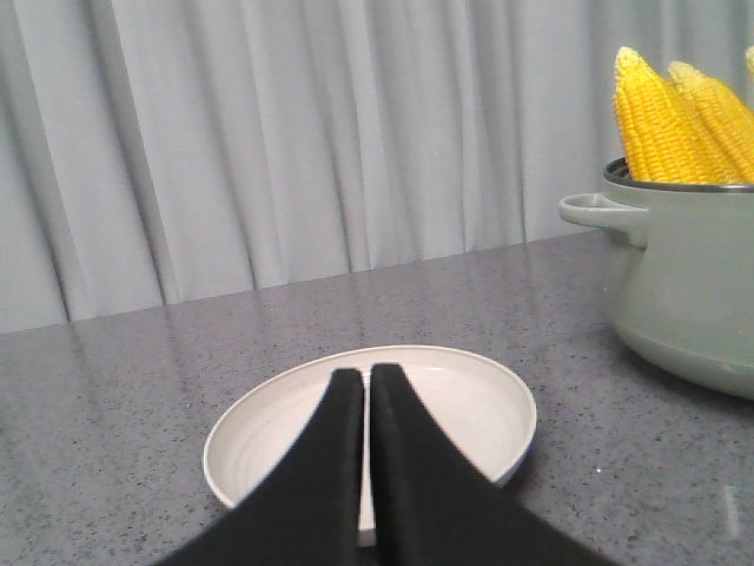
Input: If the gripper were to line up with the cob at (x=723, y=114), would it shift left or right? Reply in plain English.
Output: To grasp the cob at (x=723, y=114), the jaws have to slide right.
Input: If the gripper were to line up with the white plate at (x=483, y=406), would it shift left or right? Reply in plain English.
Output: To grasp the white plate at (x=483, y=406), the jaws have to slide right.
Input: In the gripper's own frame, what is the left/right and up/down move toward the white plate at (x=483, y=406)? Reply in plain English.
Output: To center the white plate at (x=483, y=406) on the tool axis, the gripper moves 8.0cm to the right and 15.3cm down.
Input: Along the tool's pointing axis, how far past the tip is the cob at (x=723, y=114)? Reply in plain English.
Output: Counting only the direction the gripper points, the cob at (x=723, y=114) is ahead of the jaw tips by 35.1cm.
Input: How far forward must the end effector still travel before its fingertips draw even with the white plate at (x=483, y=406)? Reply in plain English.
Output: The forward distance from the fingertips along the approach axis to the white plate at (x=483, y=406) is 21.2cm.
